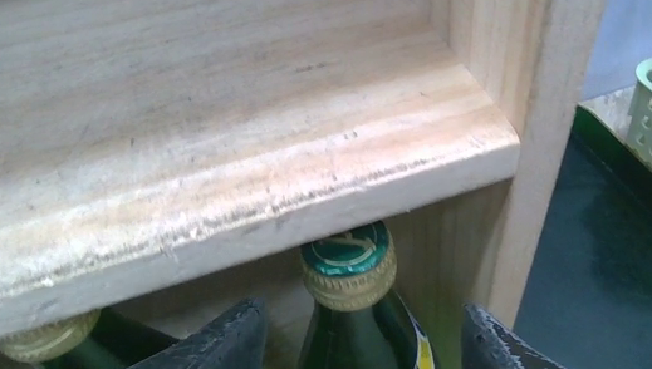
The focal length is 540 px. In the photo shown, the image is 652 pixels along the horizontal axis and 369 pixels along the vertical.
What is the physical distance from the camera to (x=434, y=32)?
0.161 m

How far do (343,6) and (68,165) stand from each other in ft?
0.306

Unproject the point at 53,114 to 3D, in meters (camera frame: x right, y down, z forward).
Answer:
(-0.072, -0.018, 0.155)

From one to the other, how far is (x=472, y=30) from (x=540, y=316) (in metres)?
0.234

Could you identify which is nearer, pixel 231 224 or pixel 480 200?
pixel 231 224

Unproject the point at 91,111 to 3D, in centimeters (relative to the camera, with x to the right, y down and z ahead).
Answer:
(-6.2, -1.9, 15.4)

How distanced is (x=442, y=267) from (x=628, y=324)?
17.1 centimetres

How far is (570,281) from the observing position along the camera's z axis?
0.328 metres

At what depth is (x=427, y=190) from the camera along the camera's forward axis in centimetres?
12.9

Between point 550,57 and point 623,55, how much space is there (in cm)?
36.6

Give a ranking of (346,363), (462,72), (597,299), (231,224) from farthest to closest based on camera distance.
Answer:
(597,299) → (346,363) → (462,72) → (231,224)

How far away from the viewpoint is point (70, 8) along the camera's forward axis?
19.6cm

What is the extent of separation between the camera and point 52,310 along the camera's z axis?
12.3cm

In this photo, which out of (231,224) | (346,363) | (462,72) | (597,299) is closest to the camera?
(231,224)

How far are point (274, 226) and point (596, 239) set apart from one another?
0.298 m

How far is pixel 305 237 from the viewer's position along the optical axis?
12.9cm

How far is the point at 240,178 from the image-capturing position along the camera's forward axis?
13.0 cm

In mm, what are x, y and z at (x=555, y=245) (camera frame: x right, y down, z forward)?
(156, 41, 349)

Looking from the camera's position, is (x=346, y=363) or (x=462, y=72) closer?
(x=462, y=72)

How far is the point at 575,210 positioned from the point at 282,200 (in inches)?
12.09

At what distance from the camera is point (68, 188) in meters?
0.134

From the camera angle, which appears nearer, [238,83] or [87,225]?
[87,225]

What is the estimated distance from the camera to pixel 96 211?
129 mm
